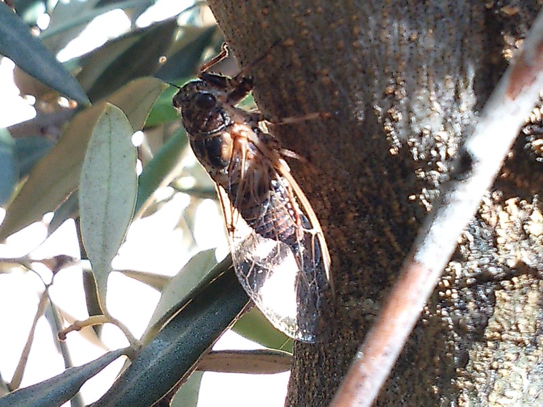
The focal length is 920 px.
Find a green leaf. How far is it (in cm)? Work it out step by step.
Pixel: (108, 191)
Edges: (102, 305), (114, 106)
Span in the image = √((114 - 102)² + (305 - 106)²) = 199 px
Actual span ≈ 3.5 cm
Distance = focal length × actual span / span in the image = 920 × 3.5 / 199 = 16.2 cm
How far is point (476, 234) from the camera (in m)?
0.123
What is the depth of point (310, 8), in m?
0.123
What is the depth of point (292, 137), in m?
0.129
